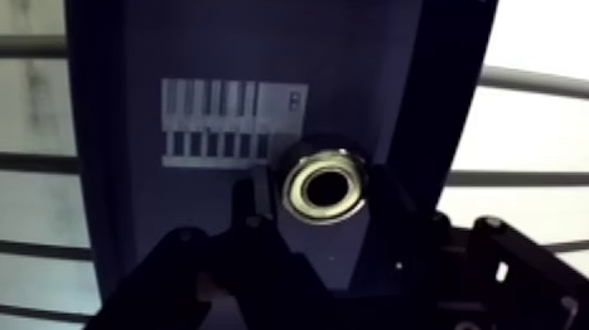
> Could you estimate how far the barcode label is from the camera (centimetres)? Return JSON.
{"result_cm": 17.2}
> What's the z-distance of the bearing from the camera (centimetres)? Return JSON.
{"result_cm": 18.0}
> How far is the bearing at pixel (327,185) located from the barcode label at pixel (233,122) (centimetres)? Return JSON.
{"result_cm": 4.3}
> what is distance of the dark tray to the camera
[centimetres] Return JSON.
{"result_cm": 13.9}
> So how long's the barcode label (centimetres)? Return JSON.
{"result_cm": 5.0}
